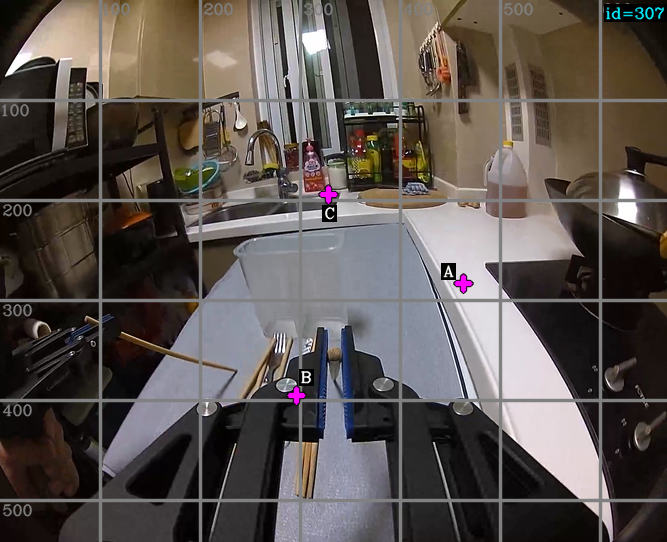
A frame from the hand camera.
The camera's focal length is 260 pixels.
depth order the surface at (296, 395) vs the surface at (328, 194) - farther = the surface at (328, 194)
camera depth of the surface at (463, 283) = 0.38 m
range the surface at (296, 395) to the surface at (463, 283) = 0.38 m
